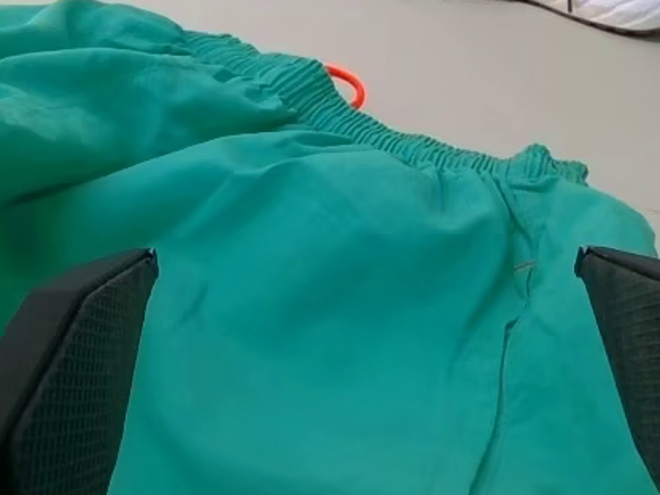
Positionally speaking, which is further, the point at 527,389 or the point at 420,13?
the point at 420,13

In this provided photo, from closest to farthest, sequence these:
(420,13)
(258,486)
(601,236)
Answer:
(258,486) → (601,236) → (420,13)

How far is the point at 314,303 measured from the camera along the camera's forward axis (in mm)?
197

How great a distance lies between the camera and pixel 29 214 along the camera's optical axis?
20.1cm

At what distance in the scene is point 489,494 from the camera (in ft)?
0.49

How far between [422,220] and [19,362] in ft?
0.53

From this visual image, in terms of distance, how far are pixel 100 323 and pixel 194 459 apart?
0.278ft

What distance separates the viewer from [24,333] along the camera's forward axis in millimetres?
67

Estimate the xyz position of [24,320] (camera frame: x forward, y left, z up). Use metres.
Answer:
(0.069, 0.034, -0.008)

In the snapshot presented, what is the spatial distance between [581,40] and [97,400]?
1.507 feet

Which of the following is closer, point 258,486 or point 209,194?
point 258,486

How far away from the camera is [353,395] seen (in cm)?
17.4

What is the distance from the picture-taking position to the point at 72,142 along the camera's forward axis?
20.3 cm

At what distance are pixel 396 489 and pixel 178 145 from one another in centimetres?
15.2

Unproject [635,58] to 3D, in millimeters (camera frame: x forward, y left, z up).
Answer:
(430, -210, 130)

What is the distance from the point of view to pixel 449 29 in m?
0.45

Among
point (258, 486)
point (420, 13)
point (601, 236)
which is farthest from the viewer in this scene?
point (420, 13)

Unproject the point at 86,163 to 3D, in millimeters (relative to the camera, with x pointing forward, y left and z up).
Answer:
(211, 84, 29)

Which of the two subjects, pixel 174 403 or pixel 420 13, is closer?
pixel 174 403

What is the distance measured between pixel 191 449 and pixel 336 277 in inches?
2.80

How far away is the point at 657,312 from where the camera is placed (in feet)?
0.27

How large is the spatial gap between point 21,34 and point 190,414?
207 mm

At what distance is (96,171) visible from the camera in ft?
0.71
